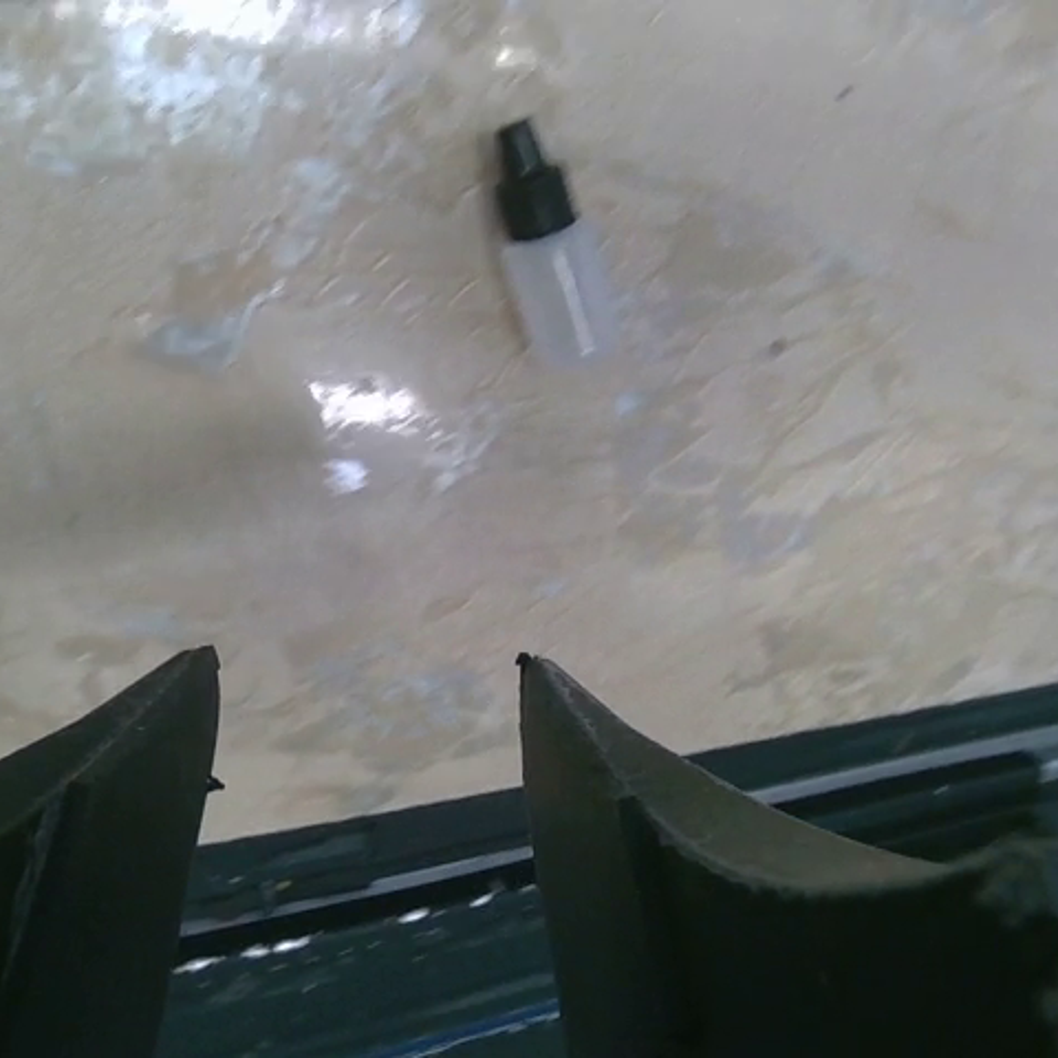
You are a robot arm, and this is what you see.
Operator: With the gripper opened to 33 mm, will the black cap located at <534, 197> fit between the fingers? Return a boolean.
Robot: True
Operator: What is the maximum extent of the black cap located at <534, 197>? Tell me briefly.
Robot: The estimated length of the black cap located at <534, 197> is 2.4 cm.
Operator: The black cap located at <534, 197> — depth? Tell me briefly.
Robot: Looking through the camera, the black cap located at <534, 197> is about 18.4 cm away.
